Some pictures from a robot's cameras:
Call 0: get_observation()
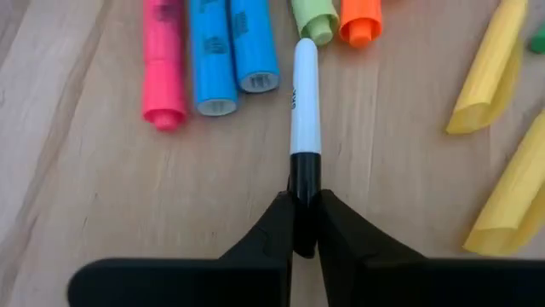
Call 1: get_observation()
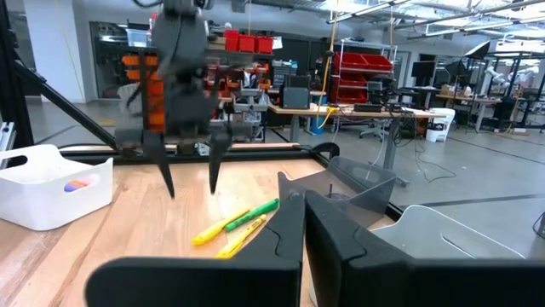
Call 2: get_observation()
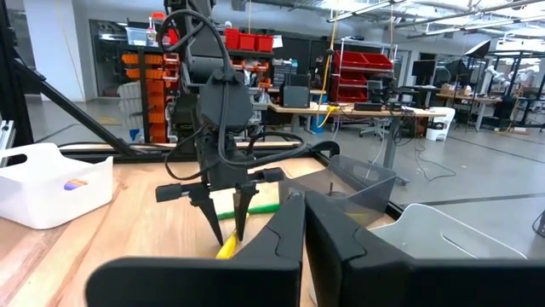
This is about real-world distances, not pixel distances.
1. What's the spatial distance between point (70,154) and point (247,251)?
Roughly 78.9 cm.
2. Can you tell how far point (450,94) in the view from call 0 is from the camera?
Roughly 9.4 cm.
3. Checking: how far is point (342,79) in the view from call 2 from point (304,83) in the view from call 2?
Roughly 204.4 cm.
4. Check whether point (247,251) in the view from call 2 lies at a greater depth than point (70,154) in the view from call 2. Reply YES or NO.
NO.
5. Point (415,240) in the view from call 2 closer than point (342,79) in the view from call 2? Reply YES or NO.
YES.
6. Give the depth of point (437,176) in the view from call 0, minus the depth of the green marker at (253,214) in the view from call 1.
-40.6 cm.
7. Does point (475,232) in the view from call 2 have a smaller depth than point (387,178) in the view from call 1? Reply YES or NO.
YES.
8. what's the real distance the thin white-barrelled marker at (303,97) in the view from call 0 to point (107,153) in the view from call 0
Roughly 7.6 cm.
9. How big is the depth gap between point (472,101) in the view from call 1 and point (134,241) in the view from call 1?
Roughly 456.4 cm.
